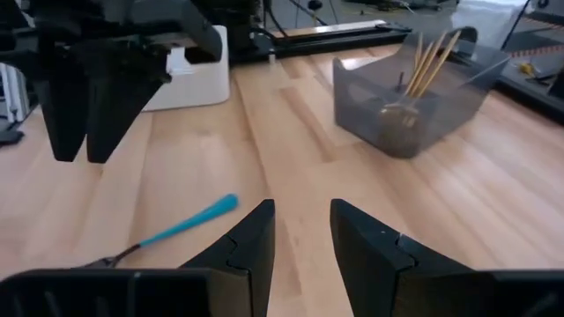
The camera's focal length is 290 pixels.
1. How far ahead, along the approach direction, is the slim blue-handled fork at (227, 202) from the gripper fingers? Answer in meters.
Something like 0.155 m.
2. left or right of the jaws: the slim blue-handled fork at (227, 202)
From what I can see, left.
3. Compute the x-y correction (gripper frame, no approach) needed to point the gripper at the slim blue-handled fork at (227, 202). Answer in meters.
It's 0.063 m left and 0.084 m down.
